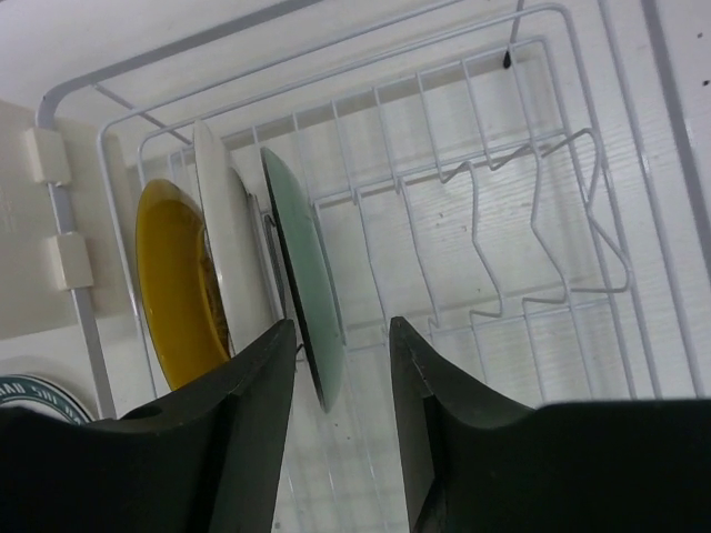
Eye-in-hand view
pixel [224, 87] z-depth: 337 millimeters.
sensor-to-pixel [594, 429] distance: 32 millimeters.
pixel [169, 334] distance from lens: 194 millimeters.
depth of pixel [652, 273]: 281 millimeters.
shallower of pixel [12, 215] and pixel [356, 26]: Pixel [12, 215].
pixel [588, 321] depth estimate: 291 millimeters.
line length pixel [588, 321] to pixel [12, 215]: 340 millimeters.
pixel [594, 429] / pixel [224, 87] distance: 362 millimeters.
